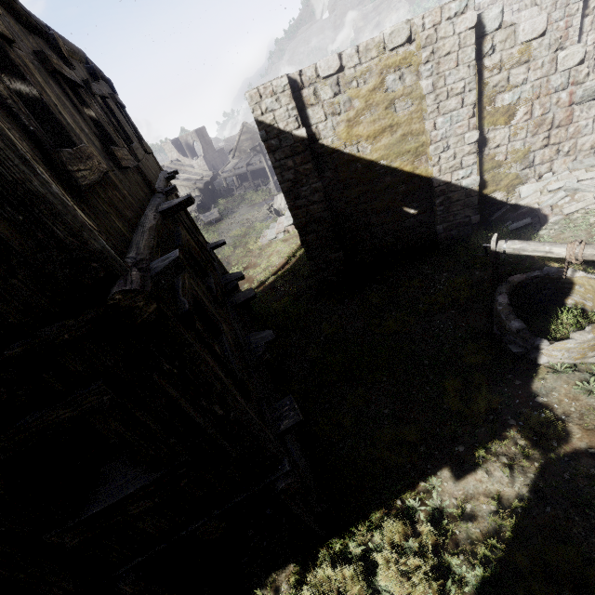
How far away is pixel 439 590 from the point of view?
12.4ft

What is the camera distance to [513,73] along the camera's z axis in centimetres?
803

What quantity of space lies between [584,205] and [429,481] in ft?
29.0

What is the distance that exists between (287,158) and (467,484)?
9.21 metres

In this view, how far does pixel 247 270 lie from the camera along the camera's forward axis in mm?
19266

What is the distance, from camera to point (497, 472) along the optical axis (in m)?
4.54

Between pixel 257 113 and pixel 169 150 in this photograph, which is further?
pixel 169 150

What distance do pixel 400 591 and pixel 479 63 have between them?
1142cm

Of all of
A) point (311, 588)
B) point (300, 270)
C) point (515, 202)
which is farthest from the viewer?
point (300, 270)

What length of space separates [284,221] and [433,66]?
43.3ft

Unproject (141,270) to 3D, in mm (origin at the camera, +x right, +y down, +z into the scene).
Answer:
(-1198, -211, 2289)

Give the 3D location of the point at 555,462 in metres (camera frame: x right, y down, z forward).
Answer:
(3.73, 2.39, 4.30)

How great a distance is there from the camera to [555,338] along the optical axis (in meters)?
5.83

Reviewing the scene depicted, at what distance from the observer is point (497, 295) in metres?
6.18

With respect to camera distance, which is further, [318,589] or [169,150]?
[169,150]

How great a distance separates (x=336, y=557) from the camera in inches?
175

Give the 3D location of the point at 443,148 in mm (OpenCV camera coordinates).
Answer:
(4368, -4451, 8875)

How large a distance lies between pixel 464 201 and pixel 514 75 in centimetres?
334

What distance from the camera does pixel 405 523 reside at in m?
4.52

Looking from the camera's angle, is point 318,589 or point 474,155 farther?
point 474,155

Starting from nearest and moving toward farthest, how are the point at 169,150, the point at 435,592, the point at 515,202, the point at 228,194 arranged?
the point at 435,592 < the point at 515,202 < the point at 228,194 < the point at 169,150

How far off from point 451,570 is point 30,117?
21.4 feet

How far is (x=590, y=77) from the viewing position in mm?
8000
